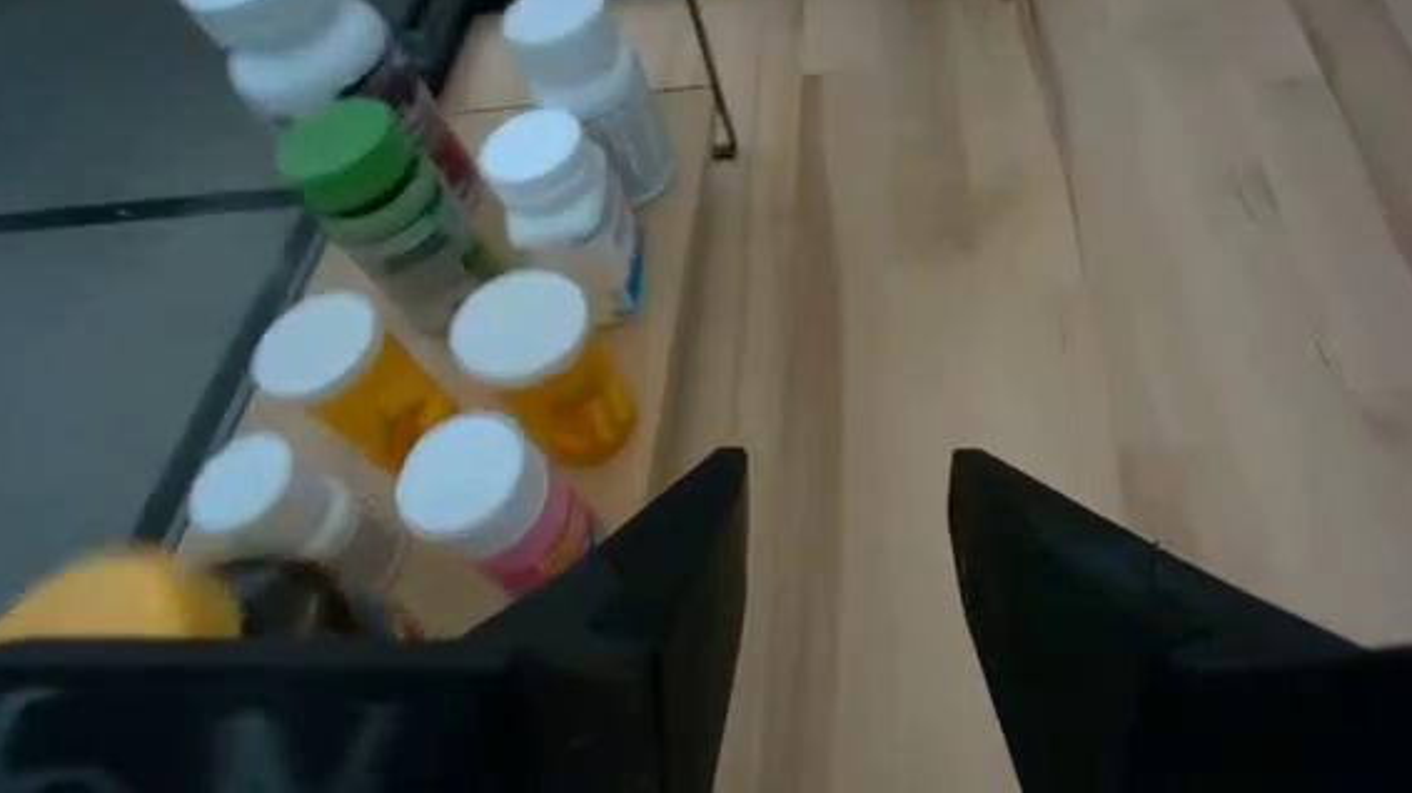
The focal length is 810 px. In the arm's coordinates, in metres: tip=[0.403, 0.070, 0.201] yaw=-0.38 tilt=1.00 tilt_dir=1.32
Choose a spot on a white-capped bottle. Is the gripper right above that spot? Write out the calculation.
White-capped bottle: pixel (265, 504)
Spot straight below the gripper: (942, 767)
Error right in the picture ≈ -0.183 m
Error up in the picture ≈ 0.055 m
Picture right, in the arm's axes = (cos(yaw), sin(yaw)) = (cos(-0.38), sin(-0.38)) = (0.929, -0.371)
Picture up, in the arm's axes = (-sin(yaw), cos(yaw)) = (0.371, 0.929)
Move = error right * picture right + error up * picture up = -0.183 * (0.929, -0.371) + 0.055 * (0.371, 0.929) = (-0.150, 0.119) m
New position = tip + move = (0.403, 0.070) + (-0.150, 0.119) = (0.253, 0.189) m
Distance to move = sqrt((-0.150)^2 + 0.119^2) = 0.191 m
Lined up (within 0.02 m)? 0.191 >= 0.02, so no
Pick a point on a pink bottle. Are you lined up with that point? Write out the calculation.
Pink bottle: pixel (487, 504)
Spot straight below the gripper: (942, 767)
Error right in the picture ≈ -0.109 m
Error up in the picture ≈ 0.047 m
Picture right, in the arm's axes = (cos(yaw), sin(yaw)) = (cos(-0.38), sin(-0.38)) = (0.929, -0.371)
Picture up, in the arm's axes = (-sin(yaw), cos(yaw)) = (0.371, 0.929)
Move = error right * picture right + error up * picture up = -0.109 * (0.929, -0.371) + 0.047 * (0.371, 0.929) = (-0.084, 0.084) m
New position = tip + move = (0.403, 0.070) + (-0.084, 0.084) = (0.319, 0.154) m
Distance to move = sqrt((-0.084)^2 + 0.084^2) = 0.119 m
Lined up (within 0.02 m)? 0.119 >= 0.02, so no
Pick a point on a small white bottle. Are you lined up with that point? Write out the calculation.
Small white bottle: pixel (575, 58)
Spot straight below the gripper: (942, 767)
Error right in the picture ≈ -0.109 m
Error up in the picture ≈ 0.233 m
Picture right, in the arm's axes = (cos(yaw), sin(yaw)) = (cos(-0.38), sin(-0.38)) = (0.929, -0.371)
Picture up, in the arm's axes = (-sin(yaw), cos(yaw)) = (0.371, 0.929)
Move = error right * picture right + error up * picture up = -0.109 * (0.929, -0.371) + 0.233 * (0.371, 0.929) = (-0.015, 0.257) m
New position = tip + move = (0.403, 0.070) + (-0.015, 0.257) = (0.388, 0.327) m
Distance to move = sqrt((-0.015)^2 + 0.257^2) = 0.257 m
Lined up (within 0.02 m)? 0.257 >= 0.02, so no
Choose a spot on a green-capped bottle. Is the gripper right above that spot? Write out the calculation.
Green-capped bottle: pixel (387, 210)
Spot straight below the gripper: (942, 767)
Error right in the picture ≈ -0.181 m
Error up in the picture ≈ 0.175 m
Picture right, in the arm's axes = (cos(yaw), sin(yaw)) = (cos(-0.38), sin(-0.38)) = (0.929, -0.371)
Picture up, in the arm's axes = (-sin(yaw), cos(yaw)) = (0.371, 0.929)
Move = error right * picture right + error up * picture up = -0.181 * (0.929, -0.371) + 0.175 * (0.371, 0.929) = (-0.103, 0.230) m
New position = tip + move = (0.403, 0.070) + (-0.103, 0.230) = (0.300, 0.300) m
Distance to move = sqrt((-0.103)^2 + 0.230^2) = 0.252 m
Lined up (within 0.02 m)? 0.252 >= 0.02, so no
